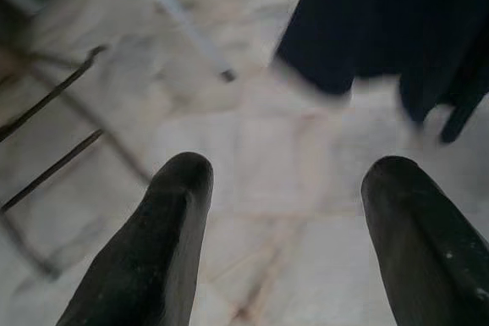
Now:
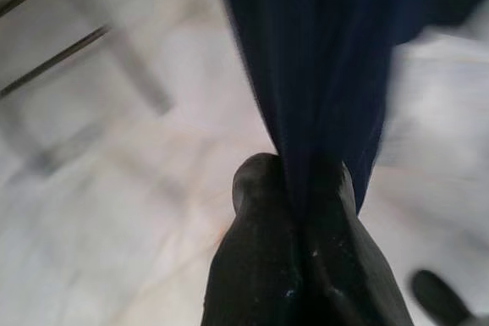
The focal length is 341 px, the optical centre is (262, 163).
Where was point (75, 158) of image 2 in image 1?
[77, 260]
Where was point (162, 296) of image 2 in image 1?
out of view
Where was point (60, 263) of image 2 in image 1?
out of view
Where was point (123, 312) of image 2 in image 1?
out of view
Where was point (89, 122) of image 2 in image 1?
[88, 222]
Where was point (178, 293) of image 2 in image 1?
out of view
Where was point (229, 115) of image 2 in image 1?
[223, 192]
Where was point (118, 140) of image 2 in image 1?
hidden
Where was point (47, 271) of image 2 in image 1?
out of view
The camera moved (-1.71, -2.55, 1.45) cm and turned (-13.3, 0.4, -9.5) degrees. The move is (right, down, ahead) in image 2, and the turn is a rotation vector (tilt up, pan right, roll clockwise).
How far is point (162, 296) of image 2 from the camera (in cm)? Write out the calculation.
Same point in image 1: out of view, so can't triangulate
Depth by eye ≈ 81.8 cm
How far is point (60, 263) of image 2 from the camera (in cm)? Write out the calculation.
Same point in image 1: out of view, so can't triangulate
Depth by eye ≈ 89.7 cm
